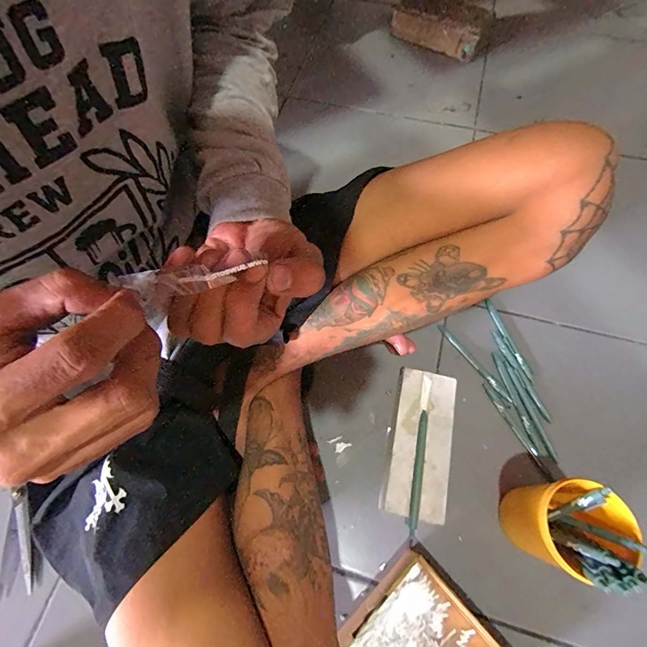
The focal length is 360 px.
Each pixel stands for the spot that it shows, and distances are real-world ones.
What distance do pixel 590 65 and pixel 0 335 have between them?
1.31m

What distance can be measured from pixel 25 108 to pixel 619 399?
28.22 inches

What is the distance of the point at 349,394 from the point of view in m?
0.53

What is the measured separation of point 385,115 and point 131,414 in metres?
0.78

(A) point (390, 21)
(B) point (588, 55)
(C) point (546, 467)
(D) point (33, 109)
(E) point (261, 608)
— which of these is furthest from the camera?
(B) point (588, 55)

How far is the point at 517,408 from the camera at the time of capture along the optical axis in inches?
19.70

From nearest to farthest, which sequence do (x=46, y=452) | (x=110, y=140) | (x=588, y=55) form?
(x=46, y=452)
(x=110, y=140)
(x=588, y=55)

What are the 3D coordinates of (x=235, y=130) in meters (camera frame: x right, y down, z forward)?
(-0.072, -0.159, 0.296)

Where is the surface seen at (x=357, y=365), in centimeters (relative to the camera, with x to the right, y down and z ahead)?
(5.1, 6.3, 54.3)

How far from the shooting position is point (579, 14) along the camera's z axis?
0.95 m

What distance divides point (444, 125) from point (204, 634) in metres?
0.86

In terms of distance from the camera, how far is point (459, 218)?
32.5cm

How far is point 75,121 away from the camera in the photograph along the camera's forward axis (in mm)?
207

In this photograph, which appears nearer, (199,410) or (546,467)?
(199,410)

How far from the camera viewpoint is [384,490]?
1.432 ft

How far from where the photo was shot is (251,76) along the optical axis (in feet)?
1.04

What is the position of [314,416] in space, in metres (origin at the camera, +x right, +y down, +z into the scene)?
(-0.013, 0.131, 0.508)

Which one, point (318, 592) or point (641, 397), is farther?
point (641, 397)

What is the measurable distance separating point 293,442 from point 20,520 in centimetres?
36.2

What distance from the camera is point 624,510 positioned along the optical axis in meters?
0.35

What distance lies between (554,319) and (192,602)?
584mm

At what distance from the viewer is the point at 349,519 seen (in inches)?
18.07

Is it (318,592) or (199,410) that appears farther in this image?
(199,410)
